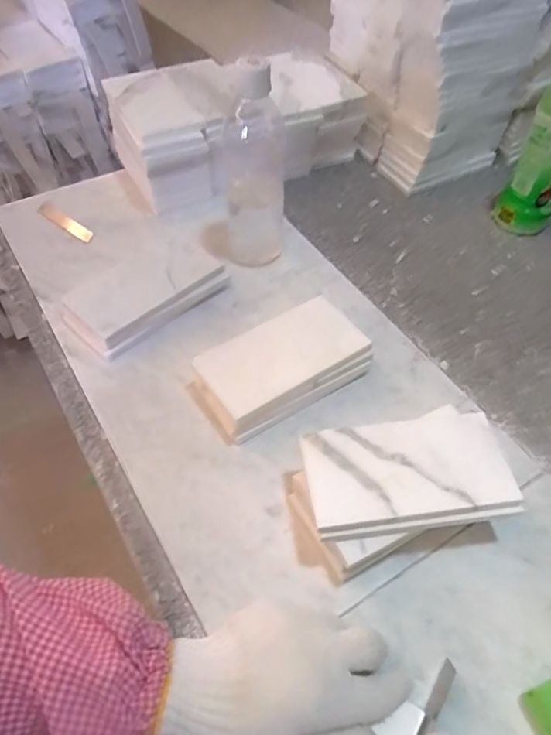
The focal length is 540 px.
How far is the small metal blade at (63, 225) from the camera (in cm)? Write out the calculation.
Opposite edges: (40, 206), (91, 240)
Real span ≈ 7.4 cm
Apparent span = √((91 - 40)² + (240 - 206)²) = 61 px
Depth = focal length × real span / apparent span = 540 × 7.4 / 61 = 65.5 cm
